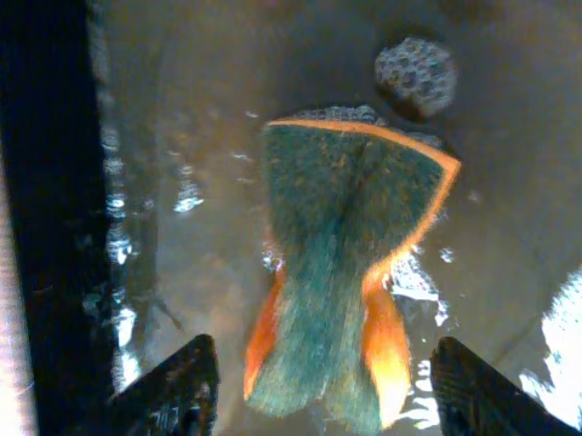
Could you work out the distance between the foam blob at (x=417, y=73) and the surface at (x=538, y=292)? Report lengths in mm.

83 mm

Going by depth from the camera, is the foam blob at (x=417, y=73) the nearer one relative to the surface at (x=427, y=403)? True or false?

true

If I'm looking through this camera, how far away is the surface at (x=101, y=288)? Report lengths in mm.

149 mm

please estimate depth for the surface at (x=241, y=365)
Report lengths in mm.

153 mm

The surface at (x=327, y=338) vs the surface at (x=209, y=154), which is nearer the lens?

the surface at (x=327, y=338)

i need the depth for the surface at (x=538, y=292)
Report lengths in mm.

125 mm

